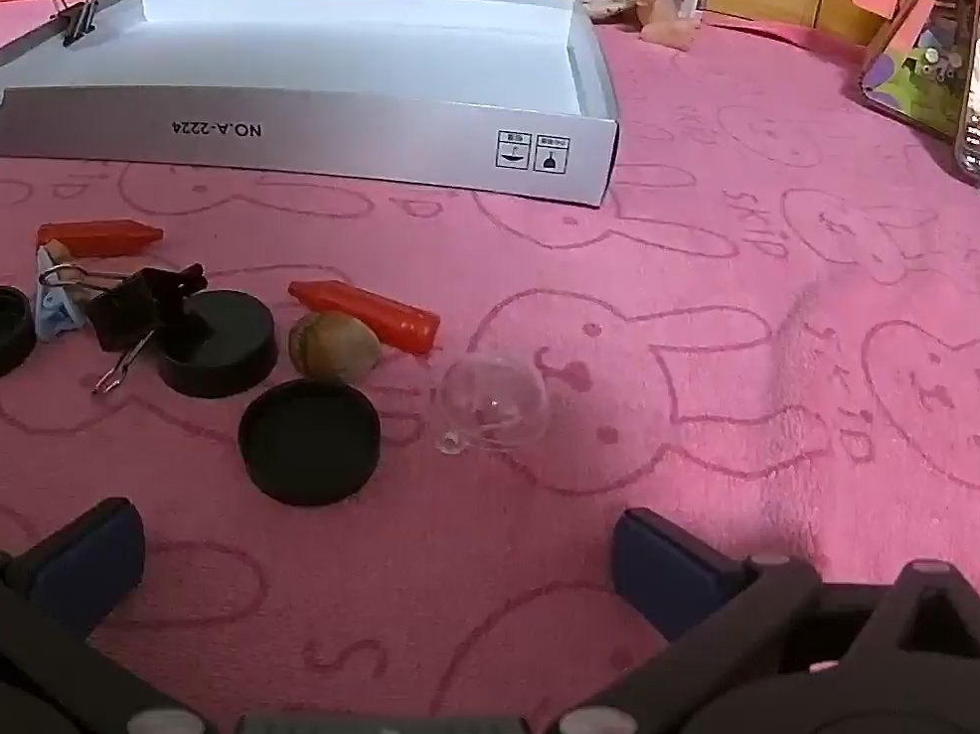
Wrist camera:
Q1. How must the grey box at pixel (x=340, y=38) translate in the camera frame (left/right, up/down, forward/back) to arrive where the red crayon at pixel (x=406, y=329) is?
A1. right 3.3 centimeters, down 18.0 centimeters, back 22.4 centimeters

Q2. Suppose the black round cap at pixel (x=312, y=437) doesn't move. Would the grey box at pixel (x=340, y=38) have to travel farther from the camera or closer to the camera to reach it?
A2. closer

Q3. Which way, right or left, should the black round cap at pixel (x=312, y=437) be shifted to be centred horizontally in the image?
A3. right

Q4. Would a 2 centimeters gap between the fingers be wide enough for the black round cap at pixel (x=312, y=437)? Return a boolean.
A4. false

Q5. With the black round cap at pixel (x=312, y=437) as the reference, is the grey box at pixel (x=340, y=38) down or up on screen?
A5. up

